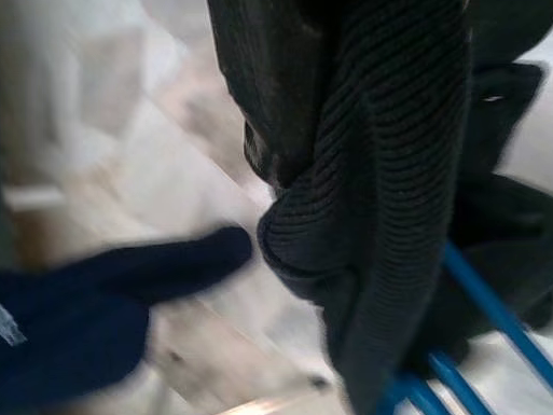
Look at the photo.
Operator: From the camera, how far is the surface at <231, 233>? No need to be exact. Reply in plain English.
Robot: Roughly 0.84 m from the viewpoint.
Operator: Does the camera see the surface at <306, 207> at a greater distance than the surface at <141, 12>? Return a boolean.
Robot: False
Operator: Distance of the surface at <181, 153> from the lens? No need to be exact. Reply in plain English.
Robot: 1.03 m.
Operator: Let me know whether the surface at <321, 142> is farther from the camera than 0.1 m. Return a boolean.
Robot: False
Operator: Which is closer to where the photo was taken from, the surface at <232, 166> or the surface at <287, 147>? Reply in plain English.
Robot: That would be the surface at <287, 147>.
